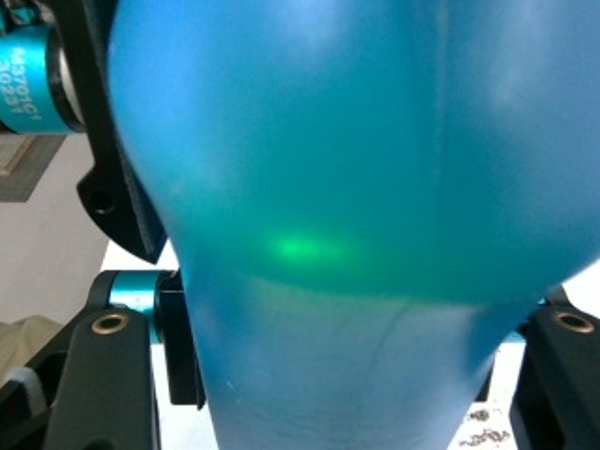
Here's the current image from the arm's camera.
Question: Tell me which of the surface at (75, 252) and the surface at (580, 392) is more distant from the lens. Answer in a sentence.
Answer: The surface at (75, 252) is deeper.

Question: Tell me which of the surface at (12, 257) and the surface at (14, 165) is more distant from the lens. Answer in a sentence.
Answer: The surface at (14, 165) is deeper.

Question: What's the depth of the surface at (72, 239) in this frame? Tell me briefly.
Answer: Roughly 1180 mm from the viewpoint.

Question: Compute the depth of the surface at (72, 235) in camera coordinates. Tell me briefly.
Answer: About 1191 mm.

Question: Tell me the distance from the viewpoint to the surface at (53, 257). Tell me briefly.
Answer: Roughly 1133 mm.

